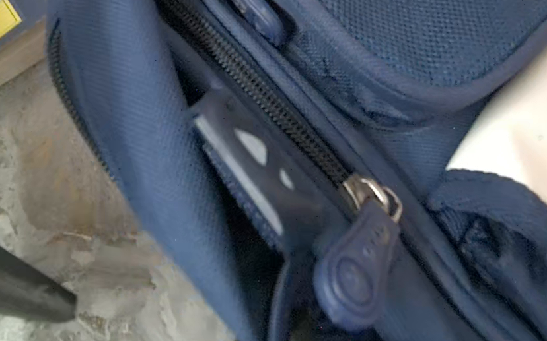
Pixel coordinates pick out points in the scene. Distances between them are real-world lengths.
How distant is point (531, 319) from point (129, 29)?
0.130m

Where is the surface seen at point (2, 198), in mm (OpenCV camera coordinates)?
(-142, 12, 238)

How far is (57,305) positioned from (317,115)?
91 millimetres

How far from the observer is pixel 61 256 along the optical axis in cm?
22.9

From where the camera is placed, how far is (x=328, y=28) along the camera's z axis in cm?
12.4

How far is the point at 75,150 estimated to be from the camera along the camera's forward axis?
9.64 inches

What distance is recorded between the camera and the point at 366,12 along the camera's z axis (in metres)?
0.132

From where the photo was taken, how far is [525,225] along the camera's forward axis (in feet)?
0.415

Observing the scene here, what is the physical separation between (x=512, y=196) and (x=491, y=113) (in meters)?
0.029

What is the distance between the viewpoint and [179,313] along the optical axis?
0.723 ft

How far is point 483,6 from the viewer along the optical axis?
0.149 metres

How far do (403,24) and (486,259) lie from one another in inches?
2.70

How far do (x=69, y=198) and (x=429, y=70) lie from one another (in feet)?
0.625

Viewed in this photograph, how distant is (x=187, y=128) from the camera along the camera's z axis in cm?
10.0

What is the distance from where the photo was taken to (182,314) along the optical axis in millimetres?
220

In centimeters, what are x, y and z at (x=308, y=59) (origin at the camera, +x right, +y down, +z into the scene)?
(1.0, -3.2, 13.0)

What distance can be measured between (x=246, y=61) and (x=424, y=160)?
0.206 ft

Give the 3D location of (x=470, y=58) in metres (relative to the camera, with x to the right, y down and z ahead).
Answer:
(0.062, -0.034, 0.137)
